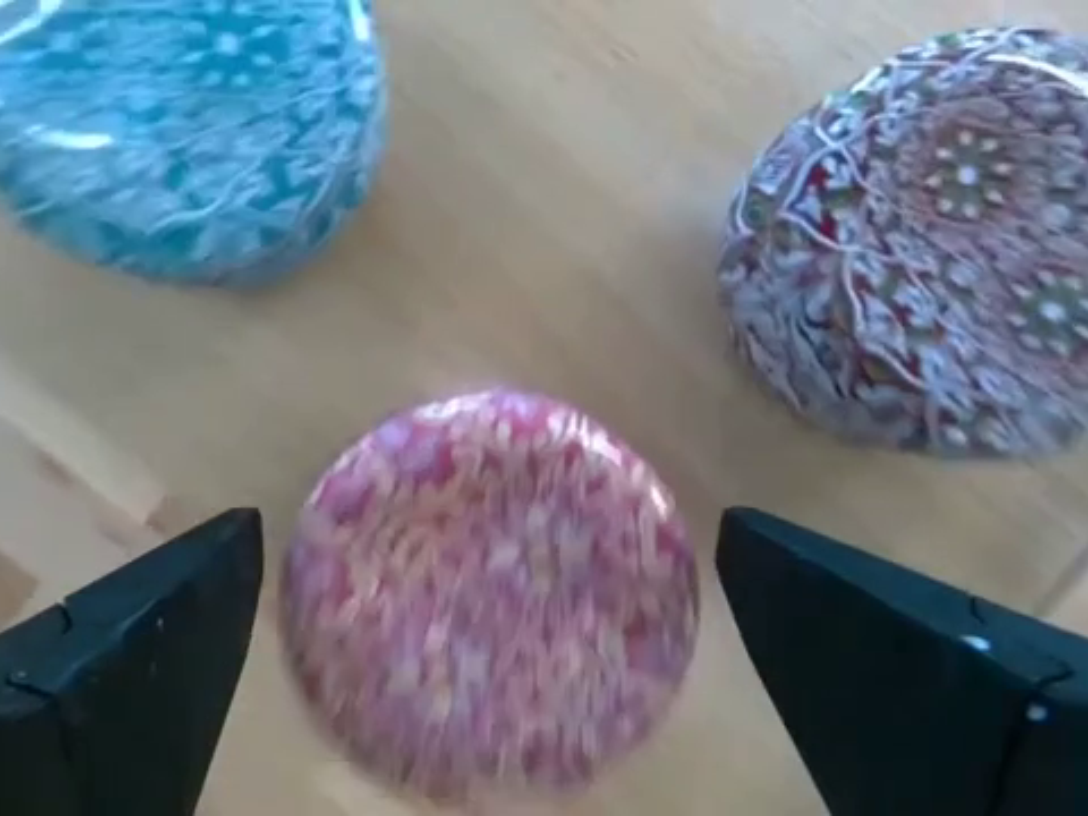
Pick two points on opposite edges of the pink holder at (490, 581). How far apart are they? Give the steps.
True size ≈ 6.1 cm
Edge pixels: (283, 615), (693, 574)
Size in the image = sqrt((693 - 283)^2 + (615 - 574)^2) = 412 px
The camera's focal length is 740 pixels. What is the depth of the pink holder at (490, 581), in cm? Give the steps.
Depth = focal length * true size / size in the image = 740 * 6.1 / 412 = 11.0 cm
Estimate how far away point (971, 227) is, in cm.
9.8
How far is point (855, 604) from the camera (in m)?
0.077
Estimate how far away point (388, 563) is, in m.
0.106
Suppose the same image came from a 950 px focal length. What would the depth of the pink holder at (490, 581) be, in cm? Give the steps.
Depth = focal length * true size / size in the image = 950 * 6.1 / 412 = 14.1 cm
